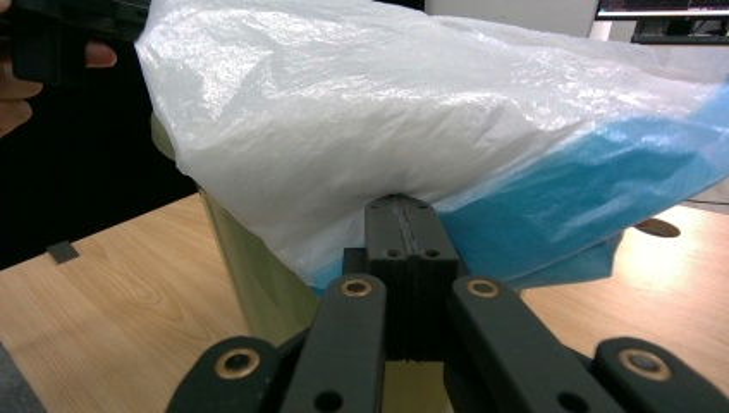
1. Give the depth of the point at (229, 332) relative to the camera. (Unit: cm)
30.8 centimetres
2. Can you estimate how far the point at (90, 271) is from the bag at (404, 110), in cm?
42.7 centimetres
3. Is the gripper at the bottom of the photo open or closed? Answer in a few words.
Closed, with its fingers together.
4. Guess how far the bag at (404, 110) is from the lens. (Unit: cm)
9.5 centimetres
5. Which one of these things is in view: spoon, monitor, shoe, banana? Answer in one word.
Monitor
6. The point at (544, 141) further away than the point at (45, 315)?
no
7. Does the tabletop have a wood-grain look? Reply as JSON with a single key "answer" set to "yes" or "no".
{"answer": "yes"}
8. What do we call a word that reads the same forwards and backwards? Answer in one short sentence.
It is called a palindrome.
